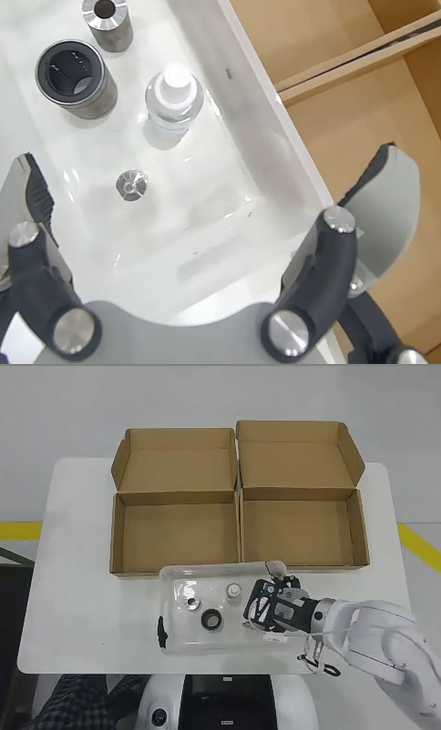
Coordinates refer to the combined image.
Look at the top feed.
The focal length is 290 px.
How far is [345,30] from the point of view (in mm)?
300

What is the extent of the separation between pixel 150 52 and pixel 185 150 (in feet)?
0.35

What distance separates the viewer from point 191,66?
0.28 m

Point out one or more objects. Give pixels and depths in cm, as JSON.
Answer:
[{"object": "bearing", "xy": [75, 79], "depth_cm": 24.5}]

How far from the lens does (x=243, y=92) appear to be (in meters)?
0.23

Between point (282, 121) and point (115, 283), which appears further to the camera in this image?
point (115, 283)

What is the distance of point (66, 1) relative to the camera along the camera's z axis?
24.6 cm

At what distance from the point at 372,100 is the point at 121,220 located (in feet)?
0.95

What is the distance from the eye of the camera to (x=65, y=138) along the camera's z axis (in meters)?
0.26

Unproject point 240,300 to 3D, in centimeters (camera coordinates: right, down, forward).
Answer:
(1.6, 11.2, 29.7)

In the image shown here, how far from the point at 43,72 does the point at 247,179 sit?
203 mm

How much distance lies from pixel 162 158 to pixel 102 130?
0.213 feet

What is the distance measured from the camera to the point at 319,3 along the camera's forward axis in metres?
0.29

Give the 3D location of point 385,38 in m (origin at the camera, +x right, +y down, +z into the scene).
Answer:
(0.144, -0.124, 0.239)

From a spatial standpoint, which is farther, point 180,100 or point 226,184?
point 226,184

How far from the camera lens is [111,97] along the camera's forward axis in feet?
0.79

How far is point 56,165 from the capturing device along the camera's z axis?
25.9cm
